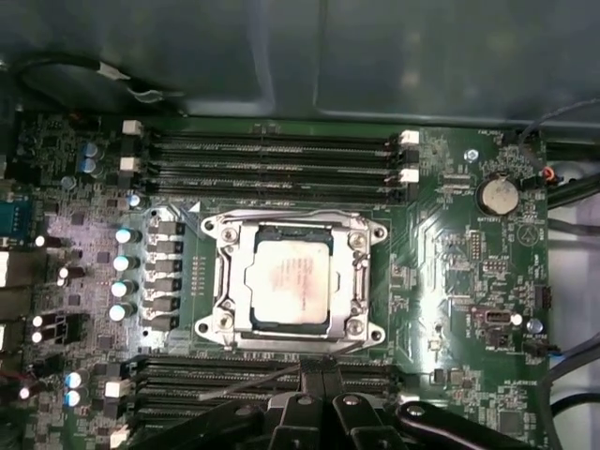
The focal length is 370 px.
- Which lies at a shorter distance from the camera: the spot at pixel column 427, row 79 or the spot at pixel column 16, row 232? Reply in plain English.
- Measured from the camera, the closer of the spot at pixel column 427, row 79 and the spot at pixel column 16, row 232 is the spot at pixel column 427, row 79.
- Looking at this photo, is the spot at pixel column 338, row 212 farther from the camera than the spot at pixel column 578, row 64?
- yes
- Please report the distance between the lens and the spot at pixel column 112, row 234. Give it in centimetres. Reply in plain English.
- The range from the camera to the spot at pixel column 112, row 234 is 20.6 centimeters.
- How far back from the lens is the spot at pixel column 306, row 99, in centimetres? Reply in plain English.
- The distance between the lens and the spot at pixel column 306, row 99 is 19.1 centimeters.
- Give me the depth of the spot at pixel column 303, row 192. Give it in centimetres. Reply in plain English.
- In camera coordinates, the spot at pixel column 303, row 192 has a depth of 20.5 centimeters.
